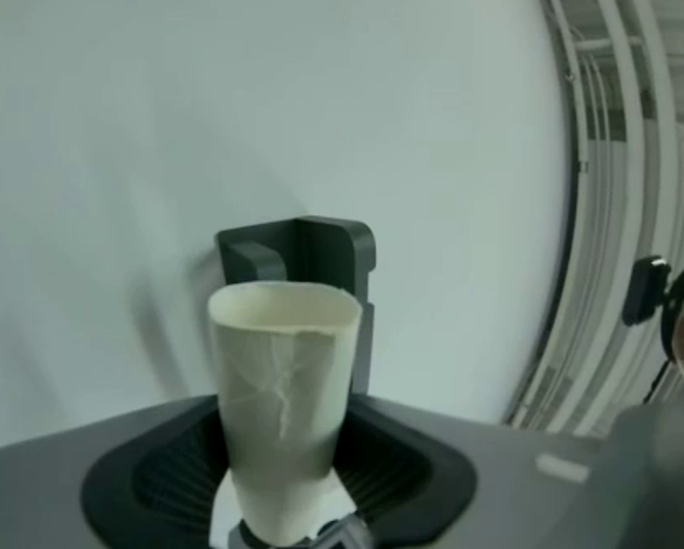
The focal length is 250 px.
Where along the depth axis is the cardboard tube at <282, 380>, counting from the camera?
Options: 0.7 cm | 2.9 cm | 1.5 cm | 5.8 cm
Answer: 5.8 cm
Where along the depth axis is the spot at <47, 214>, counting from the camera?
Options: 15.9 cm | 10.8 cm | 23.5 cm
Answer: 10.8 cm
Where along the depth axis is the spot at <86, 297>, counting from the camera?
Options: 3.0 cm | 14.2 cm | 6.5 cm | 1.4 cm
Answer: 14.2 cm
Where along the depth axis is the spot at <116, 148>, counting from the camera?
Options: 21.6 cm | 35.2 cm | 13.3 cm
Answer: 13.3 cm
Where along the depth axis is the spot at <406, 261>, counting from the camera?
Options: 49.6 cm | 17.8 cm | 35.2 cm | 25.0 cm
Answer: 35.2 cm
Where along the depth axis is the spot at <63, 392>, counting from the camera?
Options: 20.1 cm | 13.5 cm
Answer: 13.5 cm
I need to know if the spot at <284, 143> is closer than 16 cm to the camera.
Options: No | Yes
Answer: No
